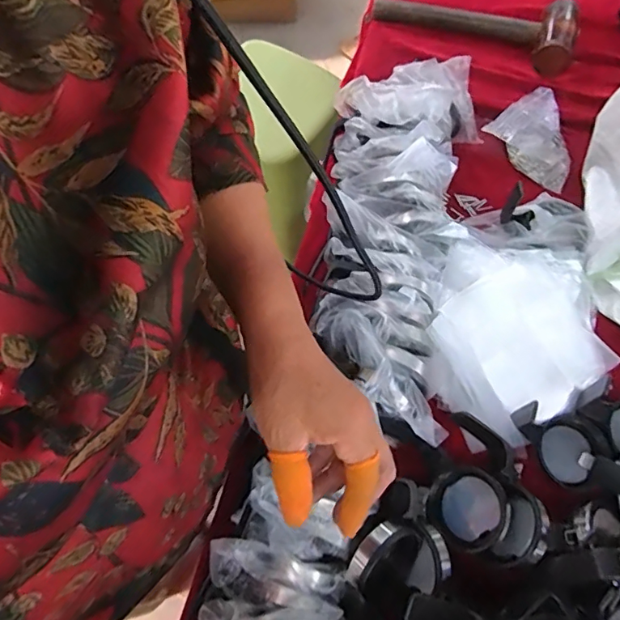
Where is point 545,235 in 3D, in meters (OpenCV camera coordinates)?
(0.266, -0.084, 0.552)

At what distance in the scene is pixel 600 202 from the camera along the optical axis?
1.963ft

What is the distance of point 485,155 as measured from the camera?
25.40 inches

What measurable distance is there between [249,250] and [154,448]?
5.42 inches

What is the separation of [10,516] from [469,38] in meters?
0.792

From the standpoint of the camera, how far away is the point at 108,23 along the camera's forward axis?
0.641 feet

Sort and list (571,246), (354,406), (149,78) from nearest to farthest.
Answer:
(149,78) → (354,406) → (571,246)

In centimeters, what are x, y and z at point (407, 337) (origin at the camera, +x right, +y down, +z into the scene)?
(9.2, 2.6, 46.3)

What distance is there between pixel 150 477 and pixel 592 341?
0.449 meters

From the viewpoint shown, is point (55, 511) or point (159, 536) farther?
point (159, 536)

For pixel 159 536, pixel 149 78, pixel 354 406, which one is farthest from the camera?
pixel 159 536

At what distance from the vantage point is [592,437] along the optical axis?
1.605 ft

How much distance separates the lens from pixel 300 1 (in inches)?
75.06

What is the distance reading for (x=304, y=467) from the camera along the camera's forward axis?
0.978 feet

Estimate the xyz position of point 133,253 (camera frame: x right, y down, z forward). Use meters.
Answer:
(-0.069, -0.022, 0.194)

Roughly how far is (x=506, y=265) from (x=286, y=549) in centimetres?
37.6

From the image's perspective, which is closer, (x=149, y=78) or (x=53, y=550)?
(x=149, y=78)

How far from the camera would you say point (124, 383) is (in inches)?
9.04

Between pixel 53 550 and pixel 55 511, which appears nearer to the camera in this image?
pixel 55 511

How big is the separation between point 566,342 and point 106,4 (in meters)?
0.496

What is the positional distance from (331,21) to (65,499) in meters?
2.052

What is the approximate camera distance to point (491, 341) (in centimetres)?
52.1

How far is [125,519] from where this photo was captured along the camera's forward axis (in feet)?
0.981
